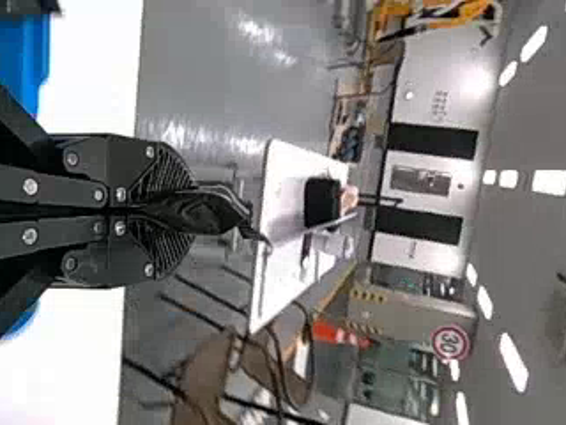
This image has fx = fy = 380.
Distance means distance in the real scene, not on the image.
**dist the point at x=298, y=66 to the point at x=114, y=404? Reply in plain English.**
A string stretched from the point at x=298, y=66 to the point at x=114, y=404 would measure 310.9 cm.

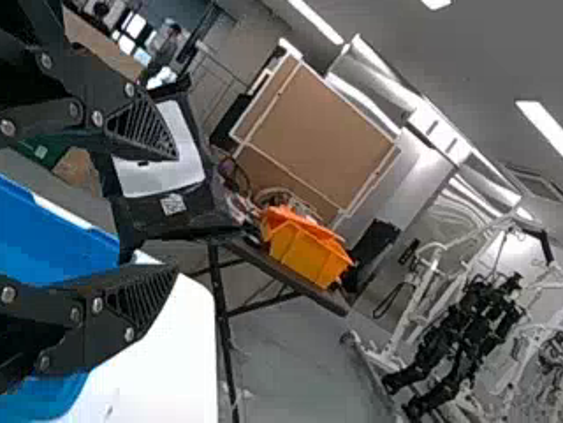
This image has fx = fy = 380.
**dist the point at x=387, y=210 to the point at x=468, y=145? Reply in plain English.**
A string stretched from the point at x=387, y=210 to the point at x=468, y=145 would measure 131.7 cm.

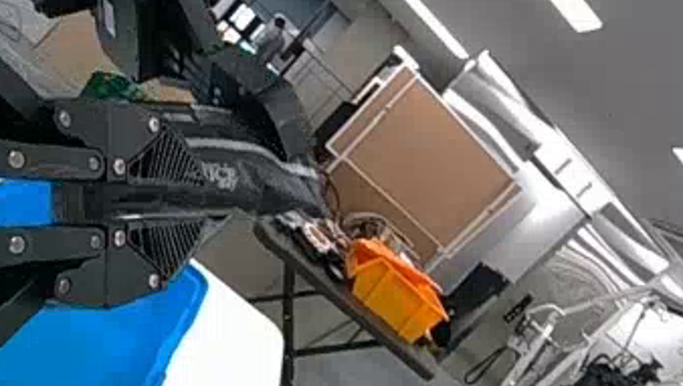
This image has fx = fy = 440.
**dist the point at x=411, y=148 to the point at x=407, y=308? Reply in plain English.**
A string stretched from the point at x=411, y=148 to the point at x=407, y=308 would measure 215.2 cm.

